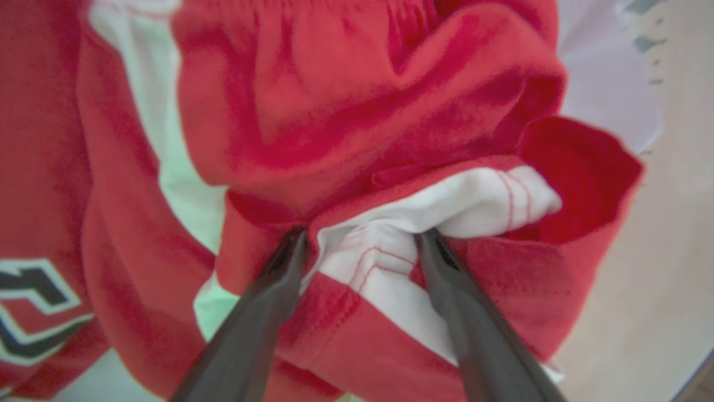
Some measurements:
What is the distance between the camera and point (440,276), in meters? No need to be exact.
0.08 m

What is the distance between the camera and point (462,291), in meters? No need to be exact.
0.07 m

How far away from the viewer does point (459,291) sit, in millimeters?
75 mm

